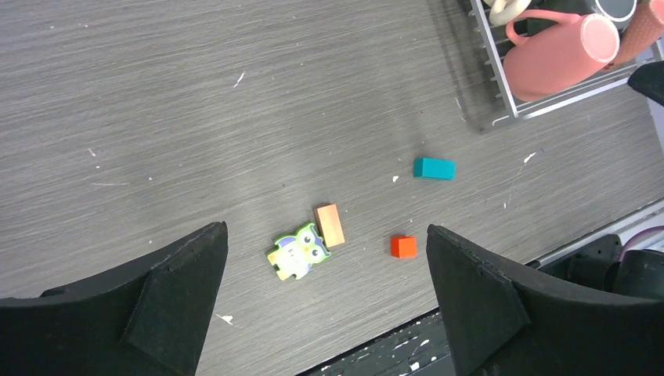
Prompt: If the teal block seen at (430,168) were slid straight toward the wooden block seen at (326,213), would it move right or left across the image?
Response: left

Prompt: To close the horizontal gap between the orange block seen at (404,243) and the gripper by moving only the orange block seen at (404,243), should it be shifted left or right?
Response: left

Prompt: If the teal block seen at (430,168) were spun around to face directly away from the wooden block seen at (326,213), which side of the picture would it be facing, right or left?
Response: right

